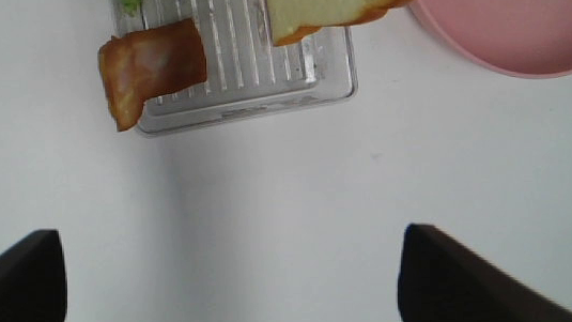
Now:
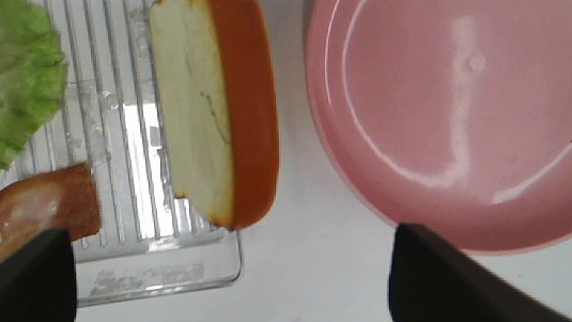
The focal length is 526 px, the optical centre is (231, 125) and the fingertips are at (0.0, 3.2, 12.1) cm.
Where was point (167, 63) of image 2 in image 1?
out of view
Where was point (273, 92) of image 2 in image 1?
out of view
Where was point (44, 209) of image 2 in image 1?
[155, 61]
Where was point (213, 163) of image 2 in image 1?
out of view
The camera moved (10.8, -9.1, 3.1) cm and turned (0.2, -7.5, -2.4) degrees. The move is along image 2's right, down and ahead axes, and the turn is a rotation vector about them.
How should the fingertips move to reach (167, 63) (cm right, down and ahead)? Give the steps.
Same point in image 1: out of view, so can't triangulate
Estimated depth ≈ 27.0 cm
Right of the camera = (x - centre x) * depth / focal length = (167 - 231) * 27.0 / 526 = -3.3 cm
Down from the camera = (y - centre y) * depth / focal length = (63 - 125) * 27.0 / 526 = -3.2 cm
From the fingertips = (right, down, depth) - fingertips = (-3.3, -3.2, 27.0) - (0.0, 3.2, 12.1) = (-3.3, -6.4, 14.9) cm
Would closing now pinch that exact spot? no
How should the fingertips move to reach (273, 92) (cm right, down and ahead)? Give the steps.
Same point in image 1: out of view, so can't triangulate
Estimated depth ≈ 18.3 cm
Right of the camera = (x - centre x) * depth / focal length = (273 - 231) * 18.3 / 526 = 1.5 cm
Down from the camera = (y - centre y) * depth / focal length = (92 - 125) * 18.3 / 526 = -1.1 cm
From the fingertips = (right, down, depth) - fingertips = (1.5, -1.1, 18.3) - (0.0, 3.2, 12.1) = (1.5, -4.3, 6.2) cm
Would closing now pinch that exact spot? no
